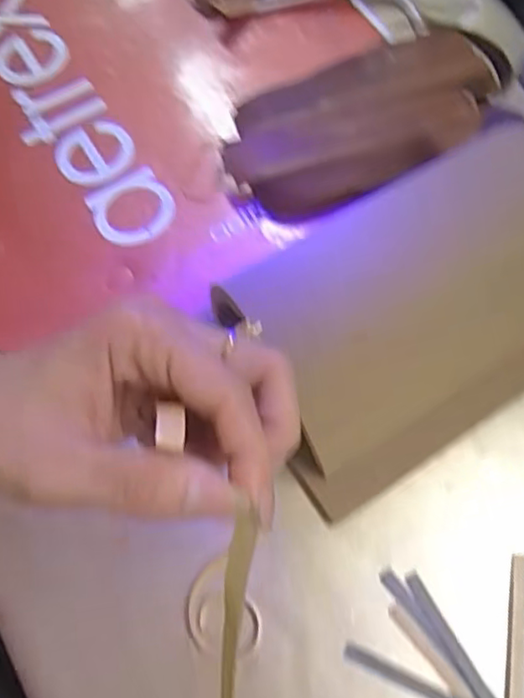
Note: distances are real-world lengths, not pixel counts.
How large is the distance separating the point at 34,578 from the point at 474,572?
24.8cm

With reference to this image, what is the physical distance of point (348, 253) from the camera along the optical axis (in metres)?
0.333

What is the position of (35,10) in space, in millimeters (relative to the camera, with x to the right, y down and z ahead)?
(-179, -274, 540)

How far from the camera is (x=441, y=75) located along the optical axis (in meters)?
0.433

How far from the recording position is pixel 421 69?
1.421 feet

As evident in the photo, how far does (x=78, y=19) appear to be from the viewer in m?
0.537

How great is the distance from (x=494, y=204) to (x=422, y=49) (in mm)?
176

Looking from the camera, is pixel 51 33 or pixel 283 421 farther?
pixel 51 33

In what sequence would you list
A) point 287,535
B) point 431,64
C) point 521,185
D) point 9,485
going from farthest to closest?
1. point 431,64
2. point 287,535
3. point 521,185
4. point 9,485

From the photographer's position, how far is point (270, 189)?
43.7cm

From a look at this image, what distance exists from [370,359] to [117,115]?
307 mm

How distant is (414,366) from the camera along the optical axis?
0.348 metres

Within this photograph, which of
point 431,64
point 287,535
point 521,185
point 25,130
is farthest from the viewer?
point 25,130

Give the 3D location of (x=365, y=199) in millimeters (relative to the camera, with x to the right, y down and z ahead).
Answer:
(57, -80, 335)

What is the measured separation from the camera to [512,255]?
32.5 cm

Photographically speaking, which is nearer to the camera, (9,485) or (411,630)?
(9,485)

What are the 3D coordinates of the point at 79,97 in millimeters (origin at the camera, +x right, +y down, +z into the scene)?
(-136, -191, 502)

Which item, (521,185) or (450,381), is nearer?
(521,185)

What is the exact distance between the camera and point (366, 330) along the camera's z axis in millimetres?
335

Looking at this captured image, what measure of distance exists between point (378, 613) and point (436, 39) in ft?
1.267

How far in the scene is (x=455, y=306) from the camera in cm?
33.7

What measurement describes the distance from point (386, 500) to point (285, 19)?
1.268 ft

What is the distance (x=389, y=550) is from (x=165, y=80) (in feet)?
1.248
